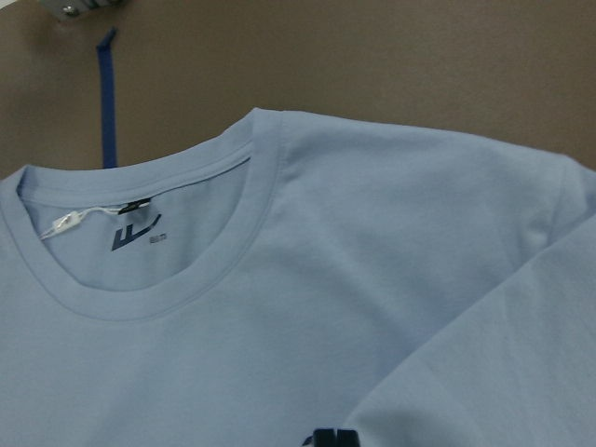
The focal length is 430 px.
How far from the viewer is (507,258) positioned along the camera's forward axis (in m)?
0.21

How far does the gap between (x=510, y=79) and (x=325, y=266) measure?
143mm

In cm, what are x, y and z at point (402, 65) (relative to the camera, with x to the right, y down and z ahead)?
(6.0, -9.0, 24.9)

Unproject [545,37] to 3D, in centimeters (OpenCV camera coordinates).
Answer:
(13.4, -10.1, 23.4)

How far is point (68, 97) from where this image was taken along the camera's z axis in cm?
29.7

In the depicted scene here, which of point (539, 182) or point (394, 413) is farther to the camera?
point (539, 182)

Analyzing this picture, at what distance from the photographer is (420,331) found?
213 millimetres

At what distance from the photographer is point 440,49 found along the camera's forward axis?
0.806ft

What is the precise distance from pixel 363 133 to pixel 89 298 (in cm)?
18.9

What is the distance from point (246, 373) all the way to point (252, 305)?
3.5 cm

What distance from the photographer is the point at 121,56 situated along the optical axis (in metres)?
0.29

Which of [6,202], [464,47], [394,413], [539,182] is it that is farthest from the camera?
[6,202]

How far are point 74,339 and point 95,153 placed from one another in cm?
11.8

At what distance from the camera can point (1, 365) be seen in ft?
0.86

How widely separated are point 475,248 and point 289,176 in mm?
107

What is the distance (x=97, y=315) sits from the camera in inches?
10.02

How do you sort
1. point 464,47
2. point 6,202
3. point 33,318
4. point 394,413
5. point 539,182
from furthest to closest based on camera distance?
point 6,202, point 33,318, point 464,47, point 539,182, point 394,413

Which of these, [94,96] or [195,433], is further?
[94,96]

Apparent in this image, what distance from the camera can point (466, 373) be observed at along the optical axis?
188 mm

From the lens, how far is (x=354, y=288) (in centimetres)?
22.5

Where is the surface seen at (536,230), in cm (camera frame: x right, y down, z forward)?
(11.7, 0.4, 21.2)

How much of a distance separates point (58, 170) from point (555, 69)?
12.01 inches

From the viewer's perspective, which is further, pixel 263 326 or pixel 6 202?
pixel 6 202
